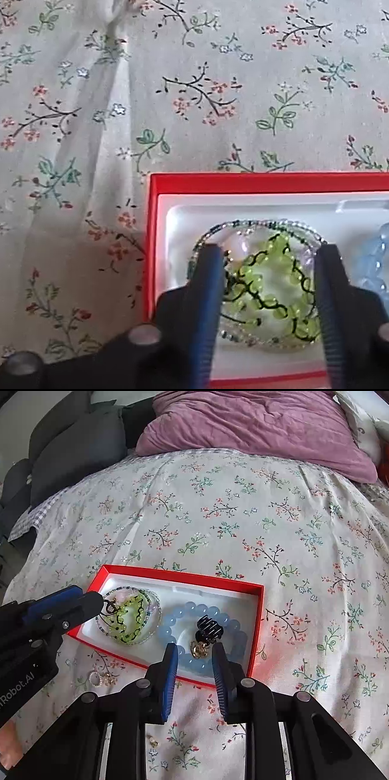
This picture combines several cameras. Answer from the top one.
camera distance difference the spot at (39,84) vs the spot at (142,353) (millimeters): 196
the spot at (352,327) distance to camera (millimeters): 82
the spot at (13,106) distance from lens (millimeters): 264
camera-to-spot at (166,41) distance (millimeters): 297
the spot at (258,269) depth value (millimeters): 176
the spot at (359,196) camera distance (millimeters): 192
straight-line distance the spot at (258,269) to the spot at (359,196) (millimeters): 64
